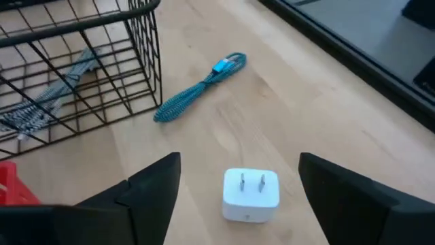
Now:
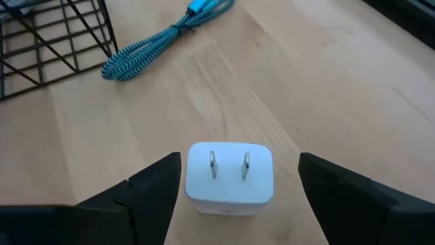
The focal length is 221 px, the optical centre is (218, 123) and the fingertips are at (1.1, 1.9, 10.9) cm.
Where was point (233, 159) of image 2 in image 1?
[254, 178]
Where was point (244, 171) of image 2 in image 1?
[261, 187]
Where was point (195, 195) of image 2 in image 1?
[230, 201]
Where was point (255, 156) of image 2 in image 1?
[268, 177]
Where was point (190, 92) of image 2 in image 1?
[215, 131]
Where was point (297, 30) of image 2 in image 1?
[293, 86]
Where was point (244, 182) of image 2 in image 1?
[260, 194]
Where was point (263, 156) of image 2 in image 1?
[273, 177]
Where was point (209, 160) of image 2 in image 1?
[240, 179]
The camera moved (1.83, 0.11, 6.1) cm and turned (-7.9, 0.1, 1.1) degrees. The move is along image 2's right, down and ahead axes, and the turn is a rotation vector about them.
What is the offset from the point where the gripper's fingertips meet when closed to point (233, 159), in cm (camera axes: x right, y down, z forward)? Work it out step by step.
In image 1: (254, 178)
Lens distortion: small
Without the rotation = (254, 178) rotated by (7.9, -0.1, -1.1) degrees = (253, 146)
Parallax in x = 253 - 233 = 20 px
Pixels from centre = 253 - 218 = 35 px
Depth = (focal length · move right - pixels from centre · move ahead) / parallax = (221 · 1.83 - 35 · 6.1) / 20 = (404.43 - 213.5) / 20 = 190.93 / 20 = 9.5 cm
Right of the camera = (x - centre x) · depth / focal length = (233 - 218) · 9.5 / 221 = 0.6 cm
Down from the camera = (y - centre y) · depth / focal length = (159 - 123) · 9.5 / 221 = 1.5 cm
Offset = (right, down, depth) - fingertips = (0.6, 1.5, 9.5) - (1.1, 1.9, 10.9) = (-0.5, -0.4, -1.4) cm
Would the fingertips close on that exact spot? yes
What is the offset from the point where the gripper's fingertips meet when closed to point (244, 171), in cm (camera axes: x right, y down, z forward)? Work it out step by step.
In image 1: (261, 187)
Lens distortion: small
Without the rotation = (261, 187) rotated by (7.9, -0.1, -1.1) degrees = (260, 154)
Parallax in y = 154 - 171 = -17 px
Pixels from centre = 154 - 123 = 31 px
Depth = (focal length · move down - pixels from centre · move ahead) / parallax = (221 · 0.11 - 31 · 6.1) / (-17) = (24.31 - 189.1) / (-17) = -164.79 / (-17) = 9.7 cm
Right of the camera = (x - centre x) · depth / focal length = (244 - 218) · 9.7 / 221 = 1.1 cm
Down from the camera = (y - centre y) · depth / focal length = (171 - 123) · 9.7 / 221 = 2.1 cm
Offset = (right, down, depth) - fingertips = (1.1, 2.1, 9.7) - (1.1, 1.9, 10.9) = (0.0, 0.2, -1.2) cm
Would the fingertips close on that exact spot? yes
